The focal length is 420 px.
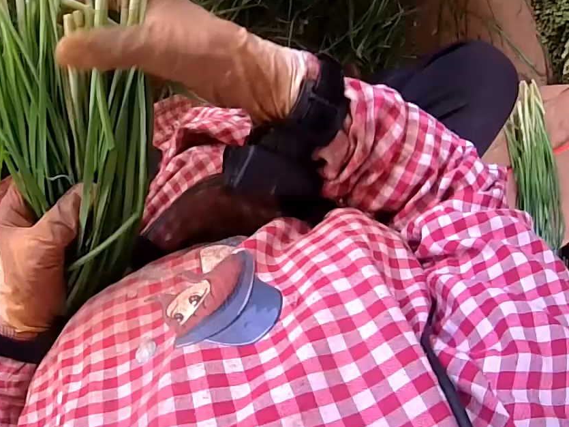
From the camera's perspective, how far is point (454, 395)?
0.16 m

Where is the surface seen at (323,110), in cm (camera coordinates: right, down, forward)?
(2.5, -6.2, 25.6)

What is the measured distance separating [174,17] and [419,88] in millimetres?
315

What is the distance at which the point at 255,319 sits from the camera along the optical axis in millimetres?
221

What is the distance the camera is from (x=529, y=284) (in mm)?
205

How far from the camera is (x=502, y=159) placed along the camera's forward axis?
1.922 feet

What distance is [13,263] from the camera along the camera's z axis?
0.795ft

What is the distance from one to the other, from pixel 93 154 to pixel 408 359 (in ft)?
0.67

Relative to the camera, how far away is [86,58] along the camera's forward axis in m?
0.19

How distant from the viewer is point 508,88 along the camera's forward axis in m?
0.42

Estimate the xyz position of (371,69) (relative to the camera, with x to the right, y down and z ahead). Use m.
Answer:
(0.177, -0.263, 0.770)

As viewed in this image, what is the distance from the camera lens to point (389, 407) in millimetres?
160

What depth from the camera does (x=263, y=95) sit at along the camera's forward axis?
250 millimetres

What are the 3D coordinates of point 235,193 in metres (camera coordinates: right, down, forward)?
(-0.040, -0.016, 0.337)

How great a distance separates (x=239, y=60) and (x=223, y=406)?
18.3 cm
